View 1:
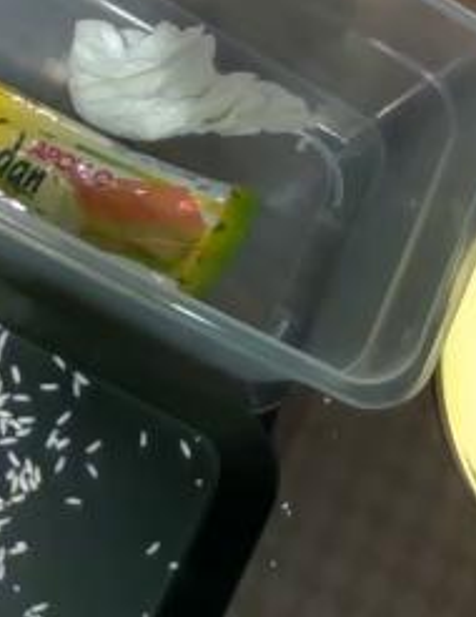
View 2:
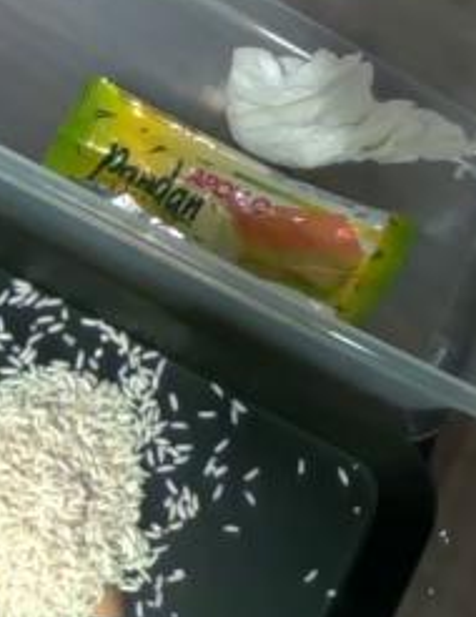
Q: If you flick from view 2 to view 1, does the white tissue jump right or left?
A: left
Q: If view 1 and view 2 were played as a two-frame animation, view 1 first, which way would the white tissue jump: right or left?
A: right
